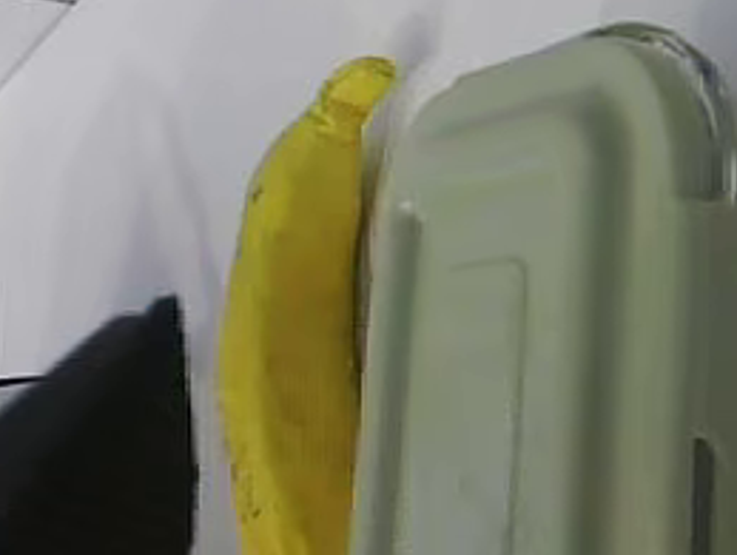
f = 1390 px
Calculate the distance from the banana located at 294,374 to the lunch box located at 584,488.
~20.2 cm
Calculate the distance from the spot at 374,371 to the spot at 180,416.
~14.8 cm
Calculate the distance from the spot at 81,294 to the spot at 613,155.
~55.8 cm
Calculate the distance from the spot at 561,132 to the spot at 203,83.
~40.2 cm
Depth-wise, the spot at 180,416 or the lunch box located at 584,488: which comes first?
That would be the spot at 180,416.
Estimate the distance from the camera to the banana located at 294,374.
It's about 40.0 cm away.
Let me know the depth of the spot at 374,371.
27.1 cm or so.
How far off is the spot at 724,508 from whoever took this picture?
Depth: 19.6 cm.
